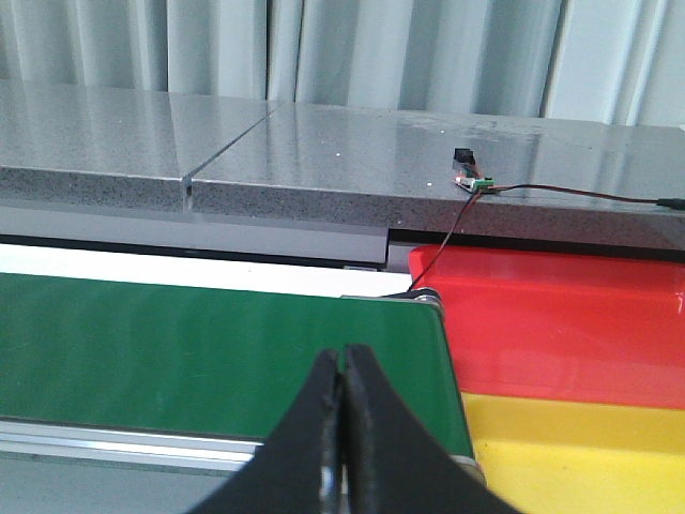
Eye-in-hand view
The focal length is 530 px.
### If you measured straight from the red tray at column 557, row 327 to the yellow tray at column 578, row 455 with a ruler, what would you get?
Around 17 centimeters.

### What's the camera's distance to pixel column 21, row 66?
Around 119 centimeters.

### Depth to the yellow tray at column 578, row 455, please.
Around 36 centimeters.

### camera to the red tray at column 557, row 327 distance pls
Around 51 centimeters.

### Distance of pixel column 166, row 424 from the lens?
Around 27 centimeters.

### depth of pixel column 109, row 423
Around 27 centimeters.

